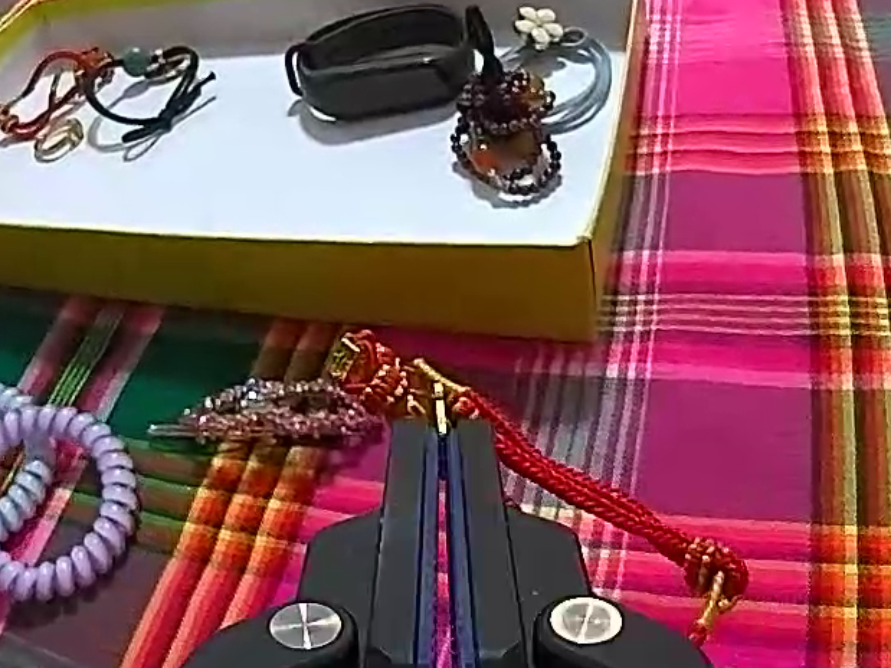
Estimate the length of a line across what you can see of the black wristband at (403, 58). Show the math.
Real size ≈ 6.3 cm
Edge pixels: (288, 79), (471, 47)
Size in the image = √((471 - 288)² + (79 - 47)²) = 186 px
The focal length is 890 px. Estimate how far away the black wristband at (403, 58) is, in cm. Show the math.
Depth = focal length · real size / size in the image = 890 · 6.3 / 186 = 30.1 cm
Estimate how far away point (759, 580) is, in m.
0.16
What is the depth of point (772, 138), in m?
0.25
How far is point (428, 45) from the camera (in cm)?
33.0
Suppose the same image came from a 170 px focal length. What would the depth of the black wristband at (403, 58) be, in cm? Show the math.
Depth = focal length · real size / size in the image = 170 · 6.3 / 186 = 5.8 cm
